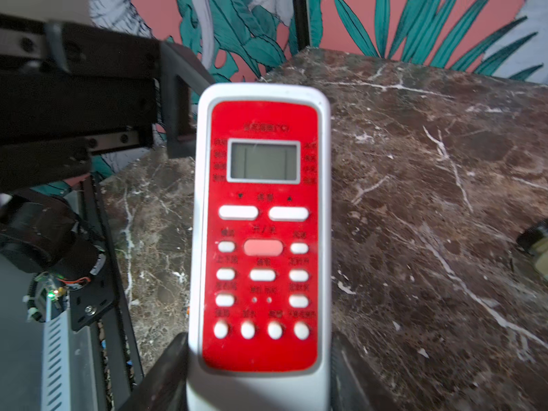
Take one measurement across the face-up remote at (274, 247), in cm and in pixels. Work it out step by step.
Real span ≈ 5.1 cm
Endpoints: (192, 246), (330, 249)
Span in pixels = √((330 - 192)² + (249 - 246)²) = 138 px
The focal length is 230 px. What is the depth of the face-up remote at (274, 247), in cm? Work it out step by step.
Depth = focal length × real span / span in pixels = 230 × 5.1 / 138 = 8.5 cm
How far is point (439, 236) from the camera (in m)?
0.277
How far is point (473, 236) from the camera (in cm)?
26.6
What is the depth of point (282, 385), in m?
0.082
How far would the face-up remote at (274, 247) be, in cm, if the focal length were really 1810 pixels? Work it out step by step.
Depth = focal length × real span / span in pixels = 1810 × 5.1 / 138 = 66.9 cm
